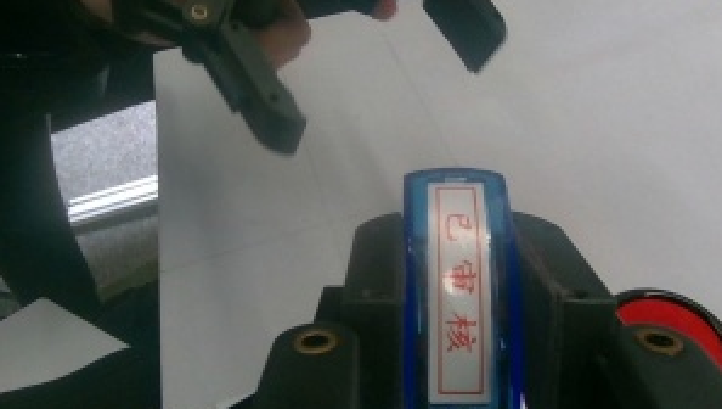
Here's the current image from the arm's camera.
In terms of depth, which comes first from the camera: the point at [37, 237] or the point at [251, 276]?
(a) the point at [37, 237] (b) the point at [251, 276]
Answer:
b
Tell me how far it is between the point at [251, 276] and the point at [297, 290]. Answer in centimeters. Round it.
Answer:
3 cm
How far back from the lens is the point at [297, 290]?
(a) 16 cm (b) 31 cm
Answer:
b
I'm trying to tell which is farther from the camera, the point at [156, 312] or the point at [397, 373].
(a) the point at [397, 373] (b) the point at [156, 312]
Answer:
b
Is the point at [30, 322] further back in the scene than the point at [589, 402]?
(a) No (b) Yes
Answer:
b
